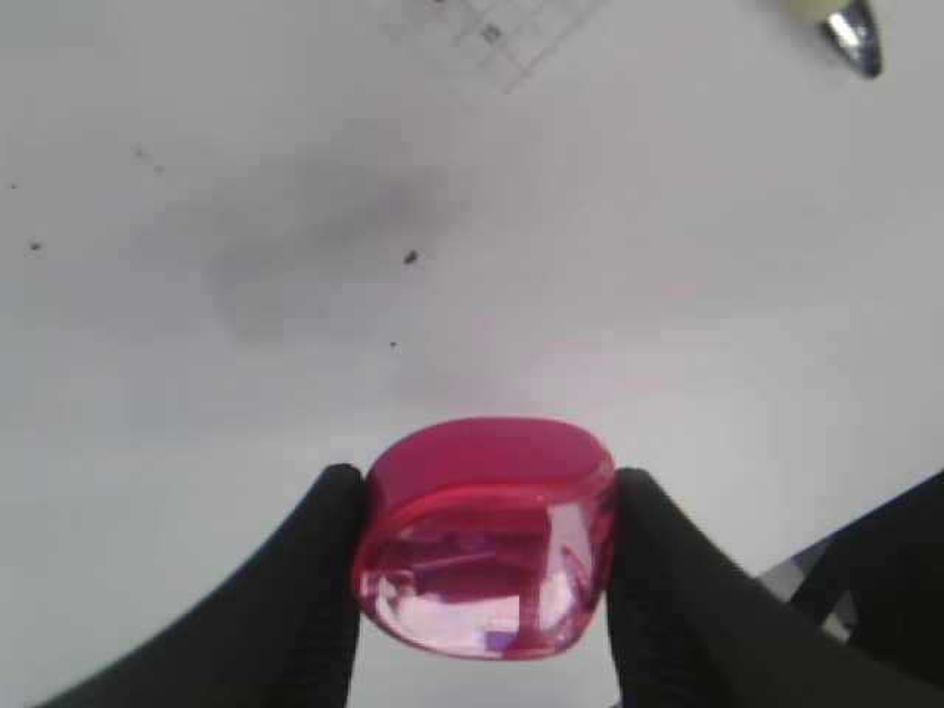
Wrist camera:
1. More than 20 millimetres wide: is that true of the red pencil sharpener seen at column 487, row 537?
yes
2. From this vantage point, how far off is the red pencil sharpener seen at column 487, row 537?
10.2 centimetres
